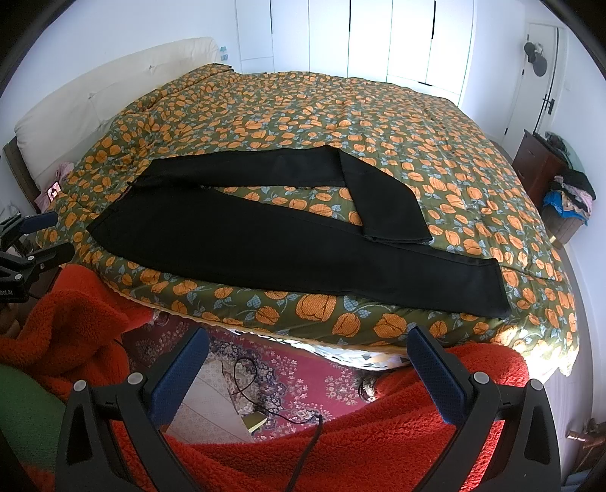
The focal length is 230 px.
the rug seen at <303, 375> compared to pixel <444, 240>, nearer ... pixel <444, 240>
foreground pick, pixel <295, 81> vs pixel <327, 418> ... pixel <327, 418>
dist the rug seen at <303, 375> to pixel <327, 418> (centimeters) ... 16.1
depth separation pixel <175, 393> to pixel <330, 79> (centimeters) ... 118.1
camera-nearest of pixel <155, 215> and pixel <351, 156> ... pixel <155, 215>
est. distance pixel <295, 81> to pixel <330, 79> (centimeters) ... 24.3
